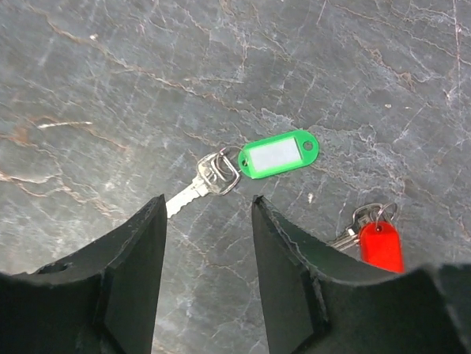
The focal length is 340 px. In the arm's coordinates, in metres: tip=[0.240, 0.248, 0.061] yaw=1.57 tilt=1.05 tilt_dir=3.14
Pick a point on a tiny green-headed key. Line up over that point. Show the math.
Tiny green-headed key: at (284, 152)
Going straight down, the gripper lands at: (209, 208)
Error right in the image ≈ 0.045 m
Error up in the image ≈ 0.032 m
Image right, in the arm's axes = (cos(yaw), sin(yaw)) = (cos(1.57), sin(1.57)) = (0.001, 1.000)
Image up, in the arm's axes = (-sin(yaw), cos(yaw)) = (-1.000, 0.001)
Move = error right * image right + error up * image up = 0.045 * (0.001, 1.000) + 0.032 * (-1.000, 0.001) = (-0.032, 0.045) m
Goal = tip + move = (0.240, 0.248) + (-0.032, 0.045) = (0.208, 0.293) m
Length of the move = sqrt((-0.032)^2 + 0.045^2) = 0.055 m
Lined up to begin with (within 0.02 m)? 0.055 >= 0.02, so no
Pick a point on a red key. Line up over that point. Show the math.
Red key: at (378, 235)
Going straight down, the gripper lands at: (209, 208)
Error right in the image ≈ 0.096 m
Error up in the image ≈ -0.016 m
Image right, in the arm's axes = (cos(yaw), sin(yaw)) = (cos(1.57), sin(1.57)) = (0.001, 1.000)
Image up, in the arm's axes = (-sin(yaw), cos(yaw)) = (-1.000, 0.001)
Move = error right * image right + error up * image up = 0.096 * (0.001, 1.000) + (-0.016) * (-1.000, 0.001) = (0.016, 0.096) m
Goal = tip + move = (0.240, 0.248) + (0.016, 0.096) = (0.256, 0.344) m
Length of the move = sqrt(0.016^2 + 0.096^2) = 0.097 m
Lined up to begin with (within 0.02 m)? 0.097 >= 0.02, so no
